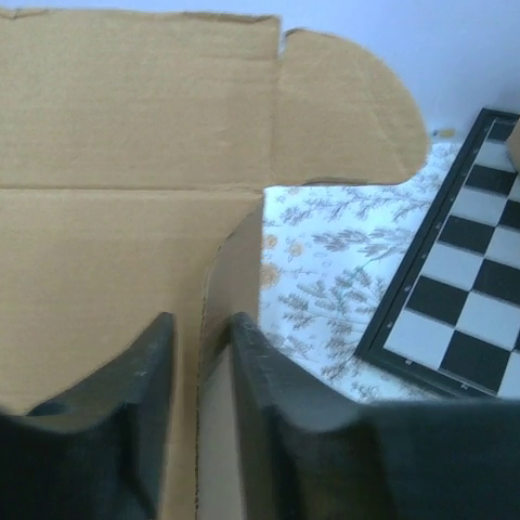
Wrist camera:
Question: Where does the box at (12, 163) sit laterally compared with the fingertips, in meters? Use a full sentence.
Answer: Measured left/right from the fingertips, the box at (12, 163) sits 0.061 m left.

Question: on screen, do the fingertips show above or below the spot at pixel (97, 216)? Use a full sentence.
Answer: In the photo, the fingertips are below the spot at pixel (97, 216).

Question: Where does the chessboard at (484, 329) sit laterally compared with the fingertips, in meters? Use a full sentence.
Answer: Measured left/right from the fingertips, the chessboard at (484, 329) sits 0.190 m right.

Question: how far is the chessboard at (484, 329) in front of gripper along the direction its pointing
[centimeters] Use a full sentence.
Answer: The remaining forward travel before the fingers are even with the chessboard at (484, 329) is 8.6 cm.

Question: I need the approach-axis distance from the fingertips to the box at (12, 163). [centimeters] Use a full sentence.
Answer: In the gripper's forward direction, the gap from the tips to the box at (12, 163) measures 4.0 cm.

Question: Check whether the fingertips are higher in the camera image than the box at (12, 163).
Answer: No.

